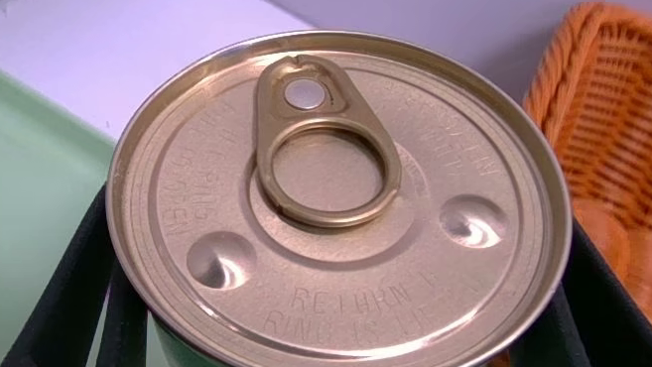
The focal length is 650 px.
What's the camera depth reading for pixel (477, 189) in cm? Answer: 10.2 cm
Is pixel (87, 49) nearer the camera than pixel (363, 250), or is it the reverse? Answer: Pixel (363, 250)
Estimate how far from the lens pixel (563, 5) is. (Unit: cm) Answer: 31.4 cm
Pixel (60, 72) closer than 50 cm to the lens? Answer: Yep
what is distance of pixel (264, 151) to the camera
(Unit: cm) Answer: 9.9 cm
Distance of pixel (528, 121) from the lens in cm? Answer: 10.9 cm
